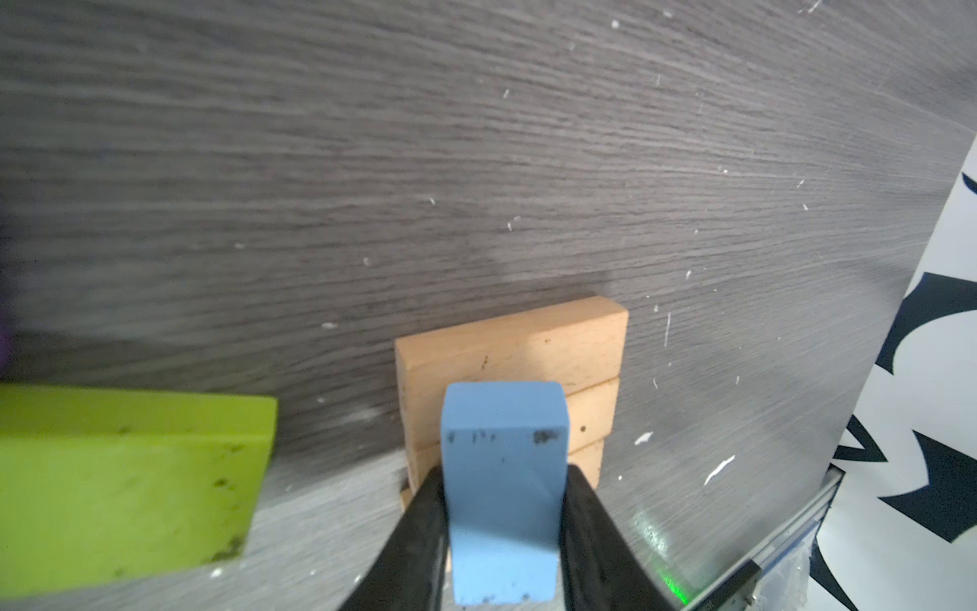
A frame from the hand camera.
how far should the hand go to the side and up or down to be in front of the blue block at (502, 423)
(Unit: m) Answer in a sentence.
To face the blue block at (502, 423) head-on, the hand should translate 0.00 m to the right and 0.03 m up.
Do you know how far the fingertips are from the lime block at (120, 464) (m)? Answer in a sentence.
Measured from the fingertips, the lime block at (120, 464) is 0.08 m away.
